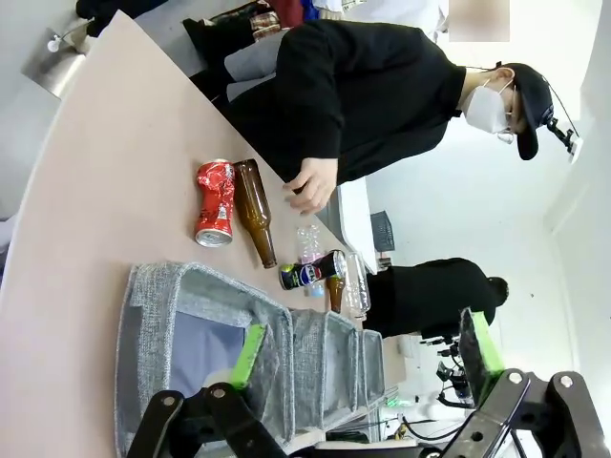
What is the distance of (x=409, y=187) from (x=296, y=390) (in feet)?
8.36

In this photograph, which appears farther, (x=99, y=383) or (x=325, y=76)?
(x=325, y=76)

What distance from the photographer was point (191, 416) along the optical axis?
0.09m

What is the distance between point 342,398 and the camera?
77.9 centimetres

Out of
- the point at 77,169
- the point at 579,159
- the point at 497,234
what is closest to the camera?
the point at 77,169

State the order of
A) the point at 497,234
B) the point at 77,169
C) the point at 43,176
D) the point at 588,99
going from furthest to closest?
the point at 497,234, the point at 588,99, the point at 77,169, the point at 43,176

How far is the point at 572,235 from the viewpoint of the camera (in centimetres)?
247.7

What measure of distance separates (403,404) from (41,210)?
7.436 feet

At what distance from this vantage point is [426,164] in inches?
99.77

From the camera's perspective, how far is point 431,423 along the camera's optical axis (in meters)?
2.05

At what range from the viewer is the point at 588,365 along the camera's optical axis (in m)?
2.27

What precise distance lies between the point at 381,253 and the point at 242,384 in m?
2.44

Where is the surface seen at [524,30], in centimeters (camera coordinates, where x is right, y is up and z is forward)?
(126.7, 118.2, 146.0)

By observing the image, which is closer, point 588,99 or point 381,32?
point 381,32

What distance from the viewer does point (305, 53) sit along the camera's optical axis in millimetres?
568

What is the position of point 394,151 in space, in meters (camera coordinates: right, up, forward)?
(0.225, 0.209, 0.837)

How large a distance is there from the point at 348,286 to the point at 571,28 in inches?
79.57

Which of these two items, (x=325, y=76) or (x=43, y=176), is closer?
(x=43, y=176)

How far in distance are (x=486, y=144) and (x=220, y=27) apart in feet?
6.55

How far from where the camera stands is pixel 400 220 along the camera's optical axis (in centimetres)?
335.1

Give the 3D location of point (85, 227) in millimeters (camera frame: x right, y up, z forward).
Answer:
(-224, 7, 304)

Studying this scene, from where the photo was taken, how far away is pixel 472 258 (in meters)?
3.33

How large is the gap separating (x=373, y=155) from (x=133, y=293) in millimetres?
663
